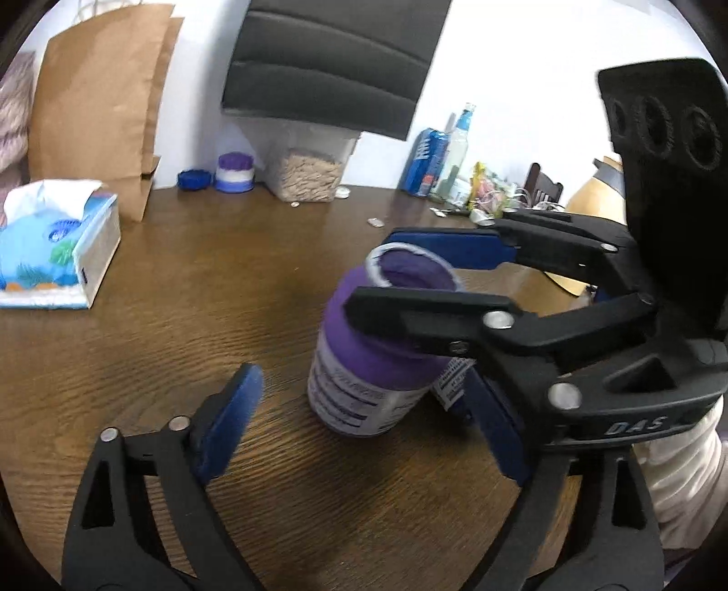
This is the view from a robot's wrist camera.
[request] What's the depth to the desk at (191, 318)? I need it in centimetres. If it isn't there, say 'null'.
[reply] About 16.3 cm
